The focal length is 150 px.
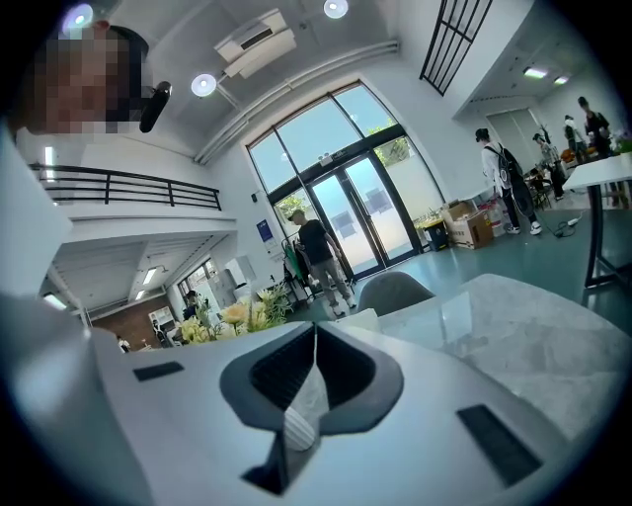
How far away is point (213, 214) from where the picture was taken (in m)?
2.892

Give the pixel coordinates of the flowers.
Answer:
(232, 316)

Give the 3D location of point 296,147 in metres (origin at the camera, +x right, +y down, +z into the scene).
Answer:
(-0.507, -2.451, 3.232)

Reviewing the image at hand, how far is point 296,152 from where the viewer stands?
3.245m

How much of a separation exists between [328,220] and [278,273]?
162.8cm

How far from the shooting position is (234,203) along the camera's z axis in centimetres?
346.3

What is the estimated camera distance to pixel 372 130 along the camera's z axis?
279.3 centimetres

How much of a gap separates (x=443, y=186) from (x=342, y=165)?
2.214m

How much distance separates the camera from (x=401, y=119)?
7.861 feet

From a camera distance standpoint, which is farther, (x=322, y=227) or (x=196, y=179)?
(x=196, y=179)

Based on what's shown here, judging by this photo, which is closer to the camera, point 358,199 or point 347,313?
point 347,313

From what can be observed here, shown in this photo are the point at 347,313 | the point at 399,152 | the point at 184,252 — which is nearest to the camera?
the point at 347,313

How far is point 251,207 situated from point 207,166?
227.8cm

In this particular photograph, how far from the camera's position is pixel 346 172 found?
3.033 meters

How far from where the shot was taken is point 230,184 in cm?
345.1

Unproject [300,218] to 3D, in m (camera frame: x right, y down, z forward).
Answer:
(-0.256, -0.444, 2.236)

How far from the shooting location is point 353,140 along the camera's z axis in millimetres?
2926

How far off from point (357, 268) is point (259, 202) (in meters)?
2.730
